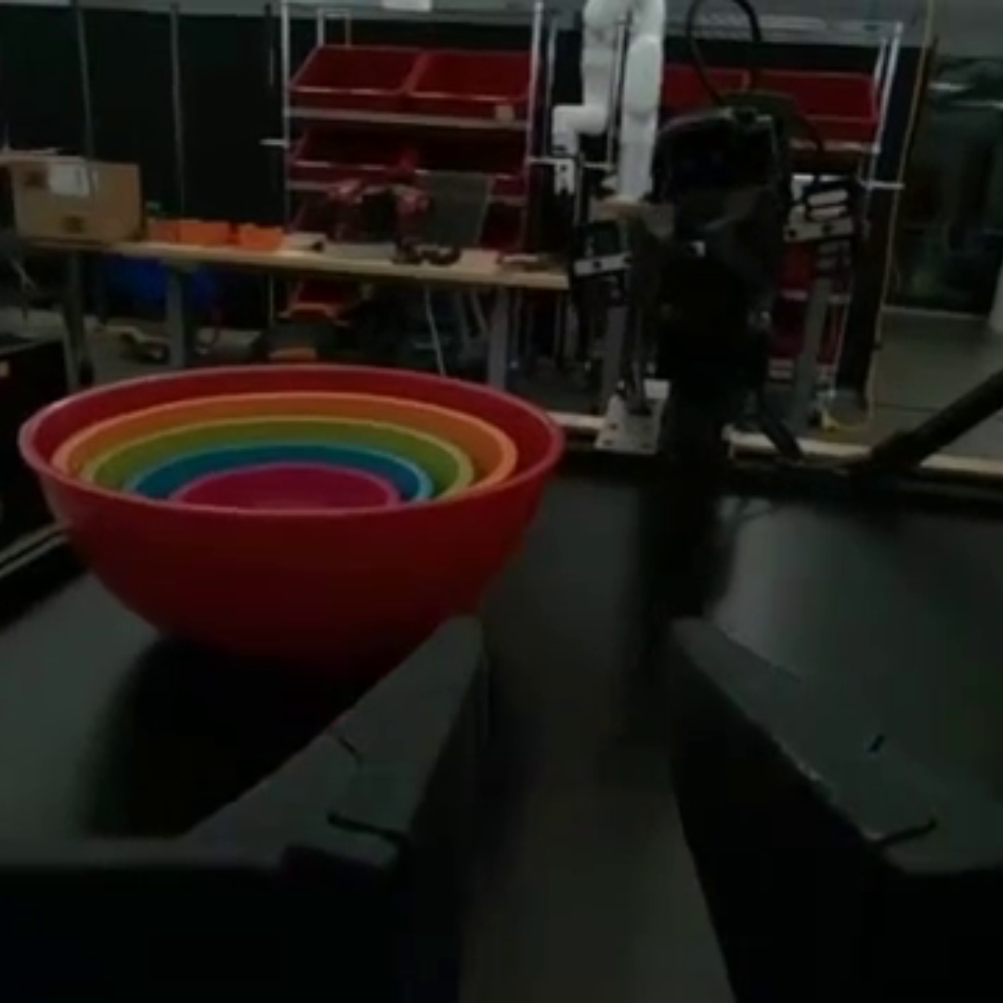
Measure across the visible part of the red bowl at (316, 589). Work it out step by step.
Physical span ≈ 20.3 cm
Edges: (59, 519), (530, 519)
Span in pixels = 530 − 59 = 471 px
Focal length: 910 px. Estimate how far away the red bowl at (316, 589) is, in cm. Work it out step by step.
Distance from the camera = focal length × physical span ÷ span in pixels = 910 × 20.3 ÷ 471 = 39.2 cm
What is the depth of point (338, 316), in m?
2.892
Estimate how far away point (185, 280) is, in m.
3.024
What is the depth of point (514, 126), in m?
3.320
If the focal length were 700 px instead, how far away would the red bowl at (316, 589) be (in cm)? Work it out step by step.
Distance from the camera = focal length × physical span ÷ span in pixels = 700 × 20.3 ÷ 471 = 30.2 cm
